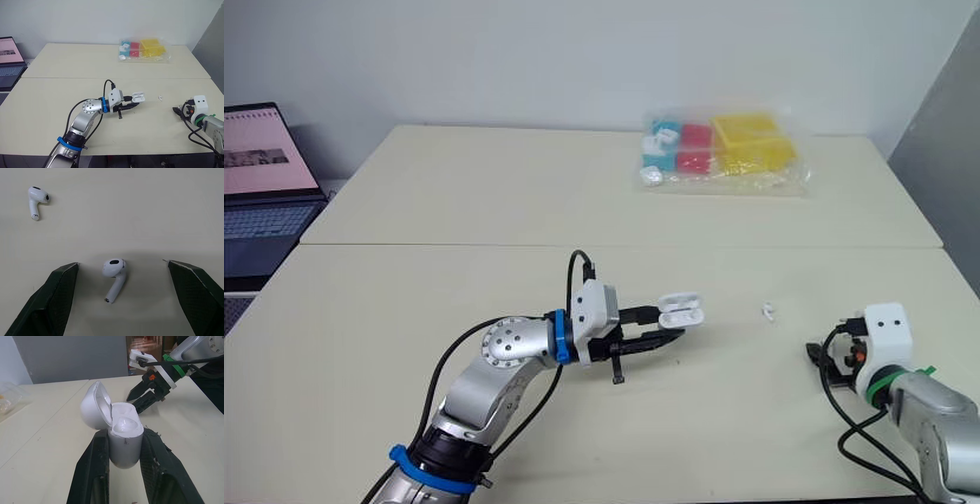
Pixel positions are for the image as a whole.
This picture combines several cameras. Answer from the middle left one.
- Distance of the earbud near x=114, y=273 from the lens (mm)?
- 91 millimeters
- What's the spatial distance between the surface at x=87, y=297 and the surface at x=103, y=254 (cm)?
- 3.2 centimeters
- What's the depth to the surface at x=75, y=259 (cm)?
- 10.2 centimeters
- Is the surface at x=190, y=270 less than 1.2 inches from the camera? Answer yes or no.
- No
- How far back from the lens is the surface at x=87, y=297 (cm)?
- 9.3 centimeters
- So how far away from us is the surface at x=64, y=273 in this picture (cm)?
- 7.4 centimeters
